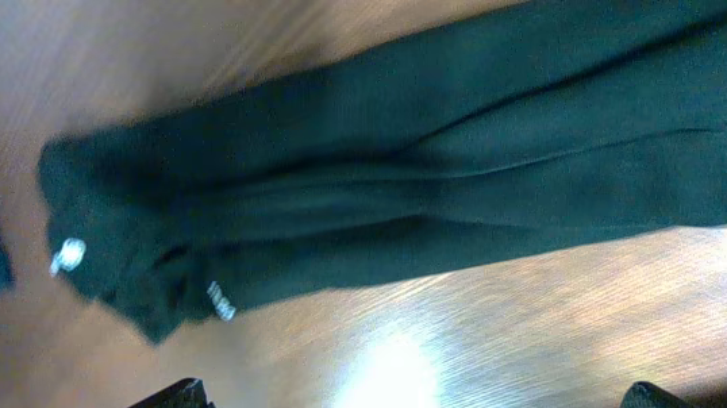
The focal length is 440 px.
> For alignment with the dark fabric at column 556, row 126, would you move the gripper left or right?
right
> At what distance from the camera does the dark fabric at column 556, row 126 appear?
22.1 centimetres
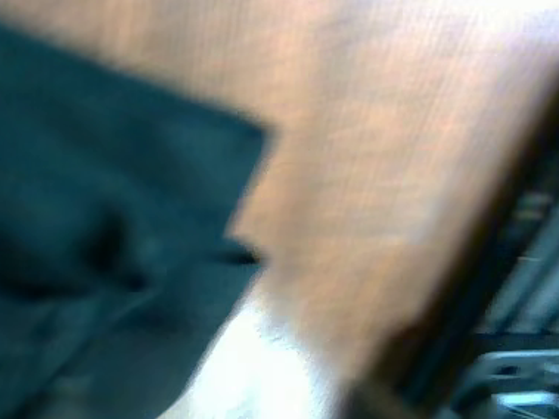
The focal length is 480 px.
> For alignment with the dark fabric at column 25, row 272, would you move the gripper left or right?
left
> At what distance from the camera does the dark fabric at column 25, row 272 appear?
14.8 centimetres
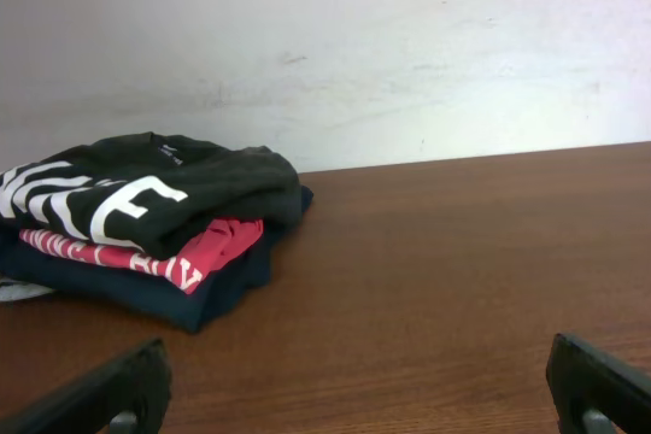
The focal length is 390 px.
> For alignment with the dark fabric at column 141, row 291, would you move the gripper left or right?
left
> At what distance from the camera does the dark fabric at column 141, row 291 appear?
33.2 centimetres
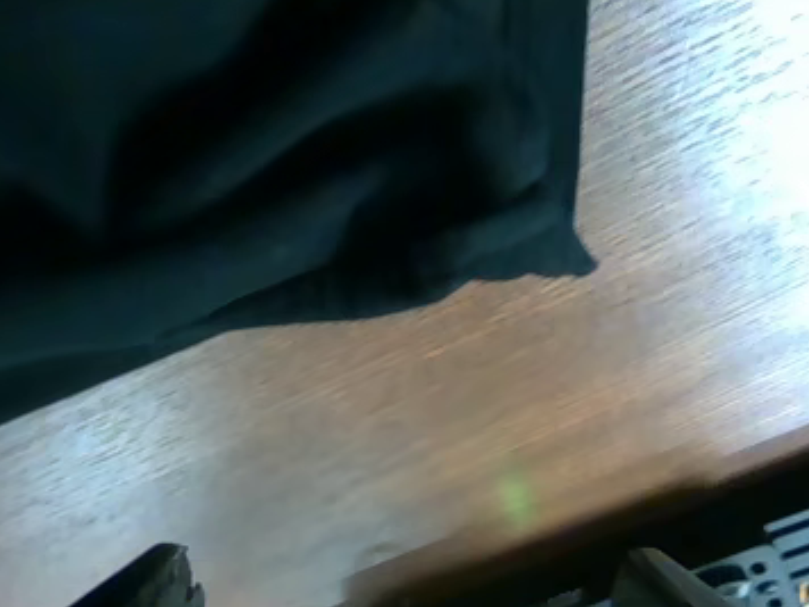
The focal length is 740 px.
> For alignment with the black fabric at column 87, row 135, would you move the gripper left or right?
left
> At what distance from the camera does the black fabric appear?
17.1 centimetres
